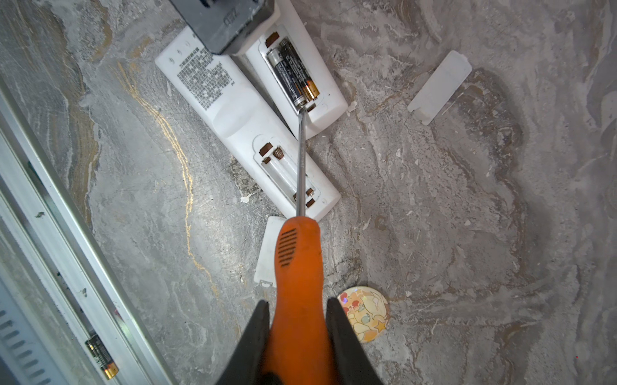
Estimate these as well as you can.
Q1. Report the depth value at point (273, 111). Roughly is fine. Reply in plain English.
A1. Point (273, 111) sits about 0.18 meters away.

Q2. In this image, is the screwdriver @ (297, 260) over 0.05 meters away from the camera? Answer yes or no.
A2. yes

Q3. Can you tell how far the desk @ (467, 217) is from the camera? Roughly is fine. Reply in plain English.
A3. Around 0.21 meters.

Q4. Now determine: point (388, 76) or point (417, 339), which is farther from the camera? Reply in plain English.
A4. Point (417, 339).

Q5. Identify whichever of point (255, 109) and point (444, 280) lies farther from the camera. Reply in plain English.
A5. I'd go with point (444, 280).

